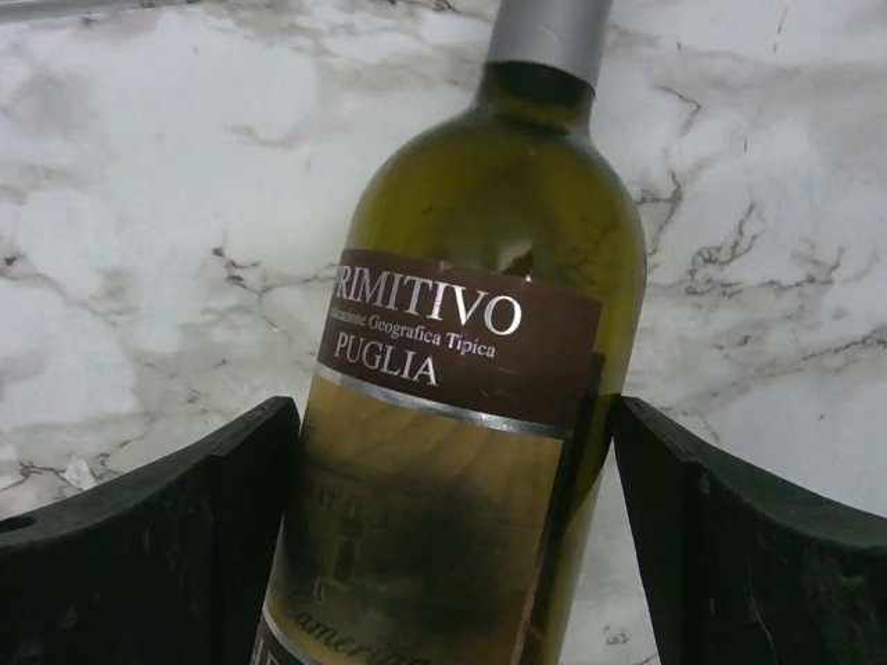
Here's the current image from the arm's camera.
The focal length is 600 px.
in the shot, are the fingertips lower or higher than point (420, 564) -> higher
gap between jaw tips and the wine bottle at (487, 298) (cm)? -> 4.7 cm
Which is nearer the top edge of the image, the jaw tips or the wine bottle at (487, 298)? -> the wine bottle at (487, 298)
